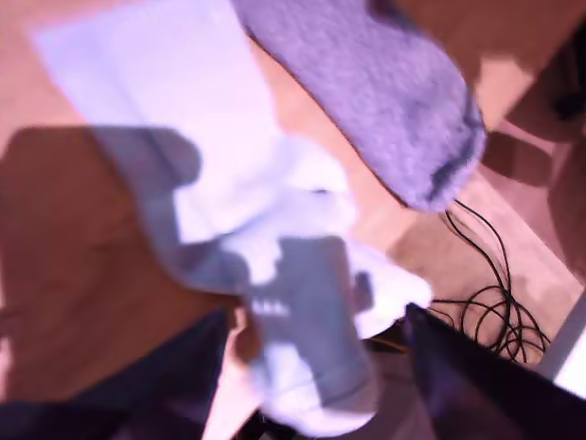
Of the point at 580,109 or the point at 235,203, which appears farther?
the point at 580,109

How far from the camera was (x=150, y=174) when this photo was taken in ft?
0.718

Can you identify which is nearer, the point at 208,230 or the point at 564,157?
the point at 208,230

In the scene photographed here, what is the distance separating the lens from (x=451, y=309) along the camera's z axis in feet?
3.789

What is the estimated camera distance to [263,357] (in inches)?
6.97

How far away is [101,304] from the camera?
0.209 m

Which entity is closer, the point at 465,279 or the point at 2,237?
the point at 2,237

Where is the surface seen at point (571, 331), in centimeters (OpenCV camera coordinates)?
(20.5, 8.2, 31.2)

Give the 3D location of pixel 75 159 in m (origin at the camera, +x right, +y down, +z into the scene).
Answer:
(-0.107, -0.030, 0.215)

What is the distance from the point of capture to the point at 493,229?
49.57 inches

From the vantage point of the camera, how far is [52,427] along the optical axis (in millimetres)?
58

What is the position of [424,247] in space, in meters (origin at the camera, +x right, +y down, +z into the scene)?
(0.357, 0.076, 1.154)

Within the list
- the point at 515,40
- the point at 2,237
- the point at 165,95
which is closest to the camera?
the point at 2,237

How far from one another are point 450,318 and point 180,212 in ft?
3.553

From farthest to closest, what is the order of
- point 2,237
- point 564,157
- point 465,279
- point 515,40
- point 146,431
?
point 564,157 → point 465,279 → point 515,40 → point 2,237 → point 146,431

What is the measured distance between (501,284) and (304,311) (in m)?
1.208

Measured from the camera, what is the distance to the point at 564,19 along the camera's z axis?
0.340 meters

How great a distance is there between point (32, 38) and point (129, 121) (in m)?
0.062

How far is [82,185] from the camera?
0.703 feet

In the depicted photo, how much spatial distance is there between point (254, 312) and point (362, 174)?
121mm

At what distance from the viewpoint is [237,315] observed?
22.8cm

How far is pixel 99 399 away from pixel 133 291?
0.140 m

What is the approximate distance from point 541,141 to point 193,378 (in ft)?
5.332
